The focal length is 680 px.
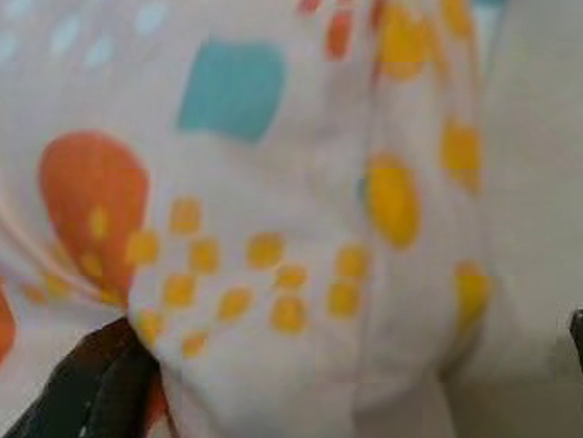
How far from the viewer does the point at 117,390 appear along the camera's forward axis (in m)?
0.084

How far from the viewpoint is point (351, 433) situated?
0.257ft

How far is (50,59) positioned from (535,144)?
91mm

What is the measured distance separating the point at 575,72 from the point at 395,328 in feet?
0.253

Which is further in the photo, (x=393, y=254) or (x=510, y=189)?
(x=510, y=189)

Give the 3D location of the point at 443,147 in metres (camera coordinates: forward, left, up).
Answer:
(0.097, -0.022, 0.010)

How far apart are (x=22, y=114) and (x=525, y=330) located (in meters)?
0.093

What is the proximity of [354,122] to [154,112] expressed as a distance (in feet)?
0.097

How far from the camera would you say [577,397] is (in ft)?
0.363

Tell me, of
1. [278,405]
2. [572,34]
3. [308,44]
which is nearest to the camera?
[278,405]

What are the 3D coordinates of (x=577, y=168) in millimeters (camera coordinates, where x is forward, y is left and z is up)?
(127, -54, 10)

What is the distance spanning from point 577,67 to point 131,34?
86 millimetres

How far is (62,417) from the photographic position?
77 mm

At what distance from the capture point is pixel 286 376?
7.9cm

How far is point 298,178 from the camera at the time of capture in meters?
0.094

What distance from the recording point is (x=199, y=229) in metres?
0.091

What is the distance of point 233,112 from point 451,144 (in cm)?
3.2

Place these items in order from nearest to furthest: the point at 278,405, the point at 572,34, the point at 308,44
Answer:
1. the point at 278,405
2. the point at 308,44
3. the point at 572,34

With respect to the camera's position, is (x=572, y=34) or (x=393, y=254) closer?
(x=393, y=254)

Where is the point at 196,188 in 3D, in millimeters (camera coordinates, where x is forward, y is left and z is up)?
(92, 13, 4)

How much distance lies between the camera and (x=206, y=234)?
0.296 ft

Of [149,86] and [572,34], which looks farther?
[572,34]

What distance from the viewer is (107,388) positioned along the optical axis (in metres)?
0.082
